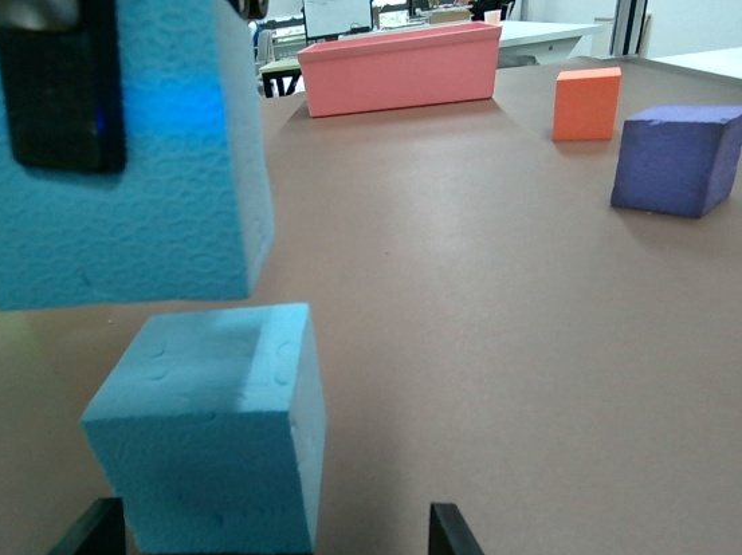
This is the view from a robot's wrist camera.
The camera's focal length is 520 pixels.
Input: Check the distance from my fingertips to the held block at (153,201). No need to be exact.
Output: 4 in.
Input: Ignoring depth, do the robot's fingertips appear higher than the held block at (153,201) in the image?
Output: No.
